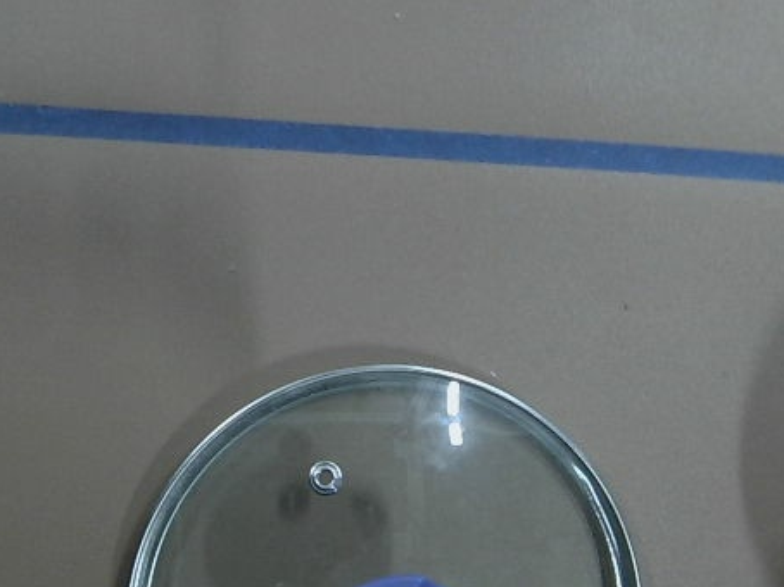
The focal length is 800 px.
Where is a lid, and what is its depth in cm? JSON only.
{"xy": [356, 477], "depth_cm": 27.3}
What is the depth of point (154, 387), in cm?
27.0
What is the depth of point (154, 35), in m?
0.269
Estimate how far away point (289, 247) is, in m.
0.272
